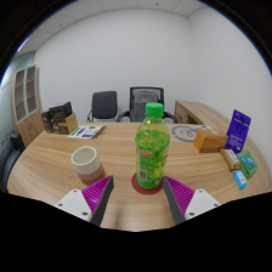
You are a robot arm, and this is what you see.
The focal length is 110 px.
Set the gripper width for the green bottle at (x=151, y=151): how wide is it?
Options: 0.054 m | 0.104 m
0.054 m
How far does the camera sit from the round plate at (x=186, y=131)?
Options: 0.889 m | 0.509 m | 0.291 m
0.509 m
